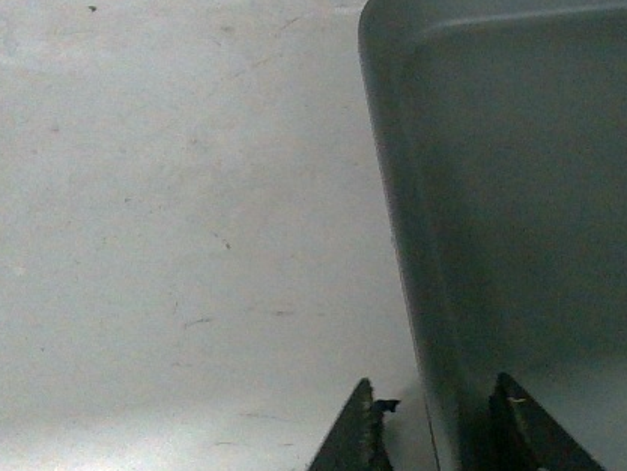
What's the depth of the bare shelf seen at column 112, row 267 in this frame in mm? 138 millimeters
Of the spot at pixel column 209, row 411 and the spot at pixel column 256, row 187, which lies nearer to the camera? the spot at pixel column 209, row 411
Quick check: how far is the spot at pixel column 209, row 411 from the bare shelf seen at column 112, row 267 in mm? 44 millimeters
